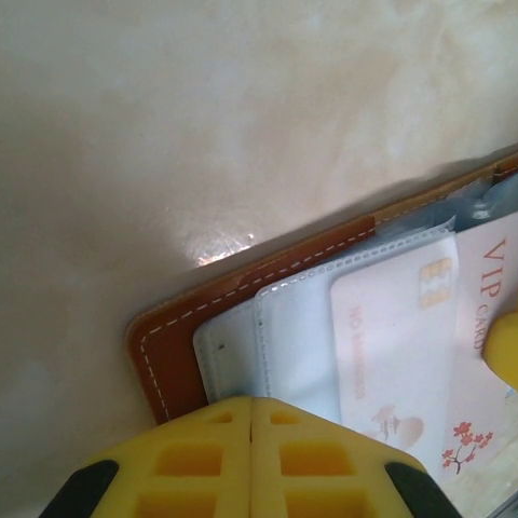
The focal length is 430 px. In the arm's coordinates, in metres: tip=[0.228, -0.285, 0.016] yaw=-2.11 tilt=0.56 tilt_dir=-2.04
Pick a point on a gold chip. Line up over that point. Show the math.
Gold chip: pixel (435, 283)
Spot straight below the gripper: (241, 405)
Error right in the picture ≈ 0.042 m
Error up in the picture ≈ 0.027 m
Picture right, in the arm's axes = (cos(yaw), sin(yaw)) = (cos(-2.11), sin(-2.11)) = (-0.513, -0.858)
Picture up, in the arm's axes = (-sin(yaw), cos(yaw)) = (0.858, -0.513)
Move = error right × picture right + error up × picture up = 0.042 × (-0.513, -0.858) + 0.027 × (0.858, -0.513) = (0.002, -0.050) m
Target = tip + move = (0.228, -0.285) + (0.002, -0.050) = (0.230, -0.335) m
Distance to move = √(0.002² + (-0.050)²) = 0.050 m
Lined up already (within 0.02 m)? 0.050 ≥ 0.02, so no
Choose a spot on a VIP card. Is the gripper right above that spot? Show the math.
VIP card: pixel (492, 281)
Spot straight below the gripper: (241, 405)
Error right in the picture ≈ 0.062 m
Error up in the picture ≈ 0.023 m
Picture right, in the arm's axes = (cos(yaw), sin(yaw)) = (cos(-2.11), sin(-2.11)) = (-0.513, -0.858)
Picture up, in the arm's axes = (-sin(yaw), cos(yaw)) = (0.858, -0.513)
Move = error right × picture right + error up × picture up = 0.062 × (-0.513, -0.858) + 0.023 × (0.858, -0.513) = (-0.012, -0.065) m
Target = tip + move = (0.228, -0.285) + (-0.012, -0.065) = (0.216, -0.350) m
Distance to move = √((-0.012)² + (-0.065)²) = 0.066 m
Lined up (within 0.02 m)? 0.066 ≥ 0.02, so no
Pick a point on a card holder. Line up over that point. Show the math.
Card holder: pixel (163, 357)
Spot straight below the gripper: (241, 405)
Error right in the picture ≈ -0.018 m
Error up in the picture ≈ 0.022 m
Picture right, in the arm's axes = (cos(yaw), sin(yaw)) = (cos(-2.11), sin(-2.11)) = (-0.513, -0.858)
Picture up, in the arm's axes = (-sin(yaw), cos(yaw)) = (0.858, -0.513)
Move = error right × picture right + error up × picture up = -0.018 × (-0.513, -0.858) + 0.022 × (0.858, -0.513) = (0.028, 0.004) m
Target = tip + move = (0.228, -0.285) + (0.028, 0.004) = (0.256, -0.281) m
Distance to move = √(0.028² + 0.004²) = 0.028 m
Lined up already (within 0.02 m)? 0.028 ≥ 0.02, so no
